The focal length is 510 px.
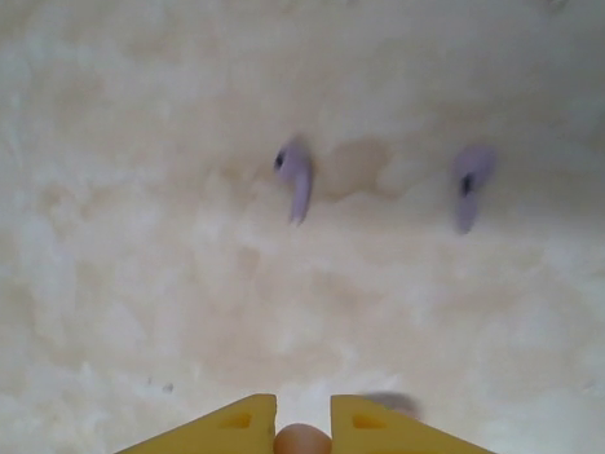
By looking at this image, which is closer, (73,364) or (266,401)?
(266,401)

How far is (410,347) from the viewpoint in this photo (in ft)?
0.680

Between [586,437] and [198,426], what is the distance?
0.174 m

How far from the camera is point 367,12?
216mm

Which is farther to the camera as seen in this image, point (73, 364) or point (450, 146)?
point (73, 364)

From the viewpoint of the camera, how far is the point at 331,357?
215 mm

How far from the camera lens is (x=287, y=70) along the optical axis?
224 millimetres

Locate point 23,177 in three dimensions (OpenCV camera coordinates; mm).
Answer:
(-141, -25, 255)

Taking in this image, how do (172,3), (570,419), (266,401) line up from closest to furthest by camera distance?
(266,401) → (570,419) → (172,3)

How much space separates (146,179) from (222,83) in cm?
5.7

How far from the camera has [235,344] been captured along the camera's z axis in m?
0.225

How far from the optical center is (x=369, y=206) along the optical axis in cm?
21.3

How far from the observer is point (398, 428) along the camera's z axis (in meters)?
0.076

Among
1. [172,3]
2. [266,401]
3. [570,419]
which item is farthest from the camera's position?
[172,3]

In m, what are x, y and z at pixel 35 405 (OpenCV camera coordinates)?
(-0.132, 0.088, 0.249)

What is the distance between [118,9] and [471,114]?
17.3cm

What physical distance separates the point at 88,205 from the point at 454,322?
177 millimetres

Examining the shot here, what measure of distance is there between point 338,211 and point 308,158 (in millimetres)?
27

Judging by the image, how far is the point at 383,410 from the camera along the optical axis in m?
0.083

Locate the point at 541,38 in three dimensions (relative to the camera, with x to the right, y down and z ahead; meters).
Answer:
(0.094, -0.074, 0.199)

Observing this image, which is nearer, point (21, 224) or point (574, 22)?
point (574, 22)

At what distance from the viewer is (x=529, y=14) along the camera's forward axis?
0.201 meters

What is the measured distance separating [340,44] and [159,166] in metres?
0.099
